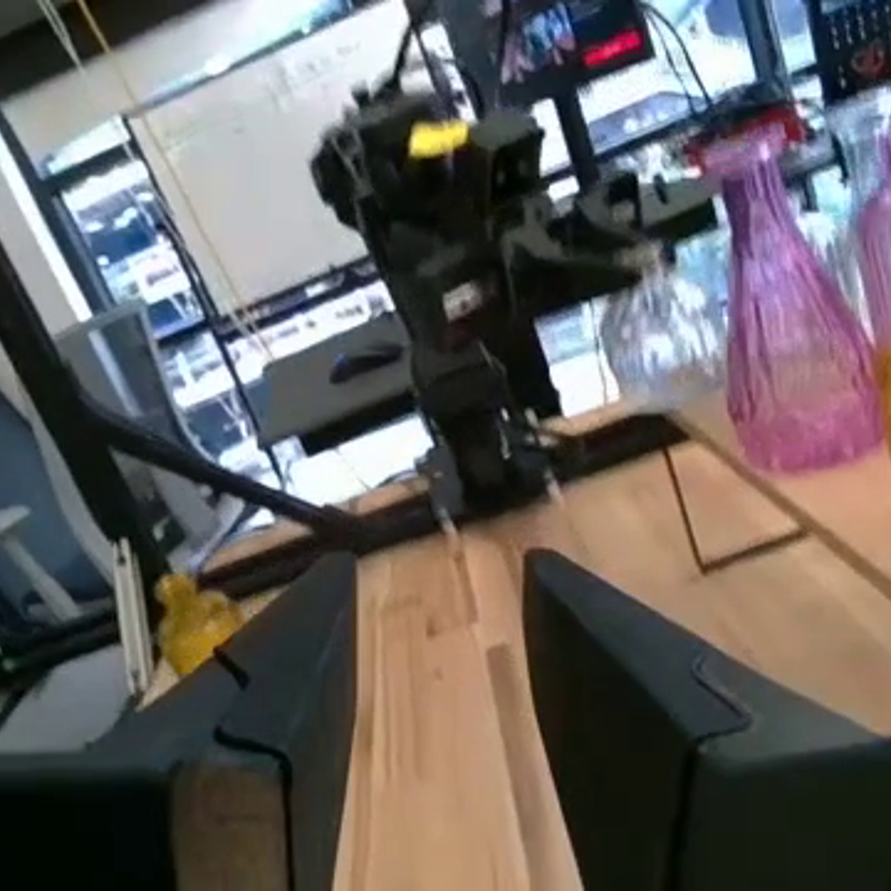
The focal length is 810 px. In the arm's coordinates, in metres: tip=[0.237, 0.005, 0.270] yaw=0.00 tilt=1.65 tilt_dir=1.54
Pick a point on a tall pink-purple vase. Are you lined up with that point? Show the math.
Tall pink-purple vase: at (800, 357)
Spot straight below the gripper: below the image
Error right in the image ≈ 0.163 m
Error up in the image ≈ 0.254 m
Image right, in the arm's axes = (cos(yaw), sin(yaw)) = (cos(0.00), sin(0.00)) = (1.000, 0.000)
Image up, in the arm's axes = (-sin(yaw), cos(yaw)) = (0.000, 1.000)
Move = error right · image right + error up · image up = 0.163 · (1.000, 0.000) + 0.254 · (0.000, 1.000) = (0.163, 0.254) m
New position = tip + move = (0.237, 0.005) + (0.163, 0.254) = (0.400, 0.259) m
Length of the move = √(0.163² + 0.254²) = 0.302 m
Lined up (within 0.02 m)? 0.302 ≥ 0.02, so no
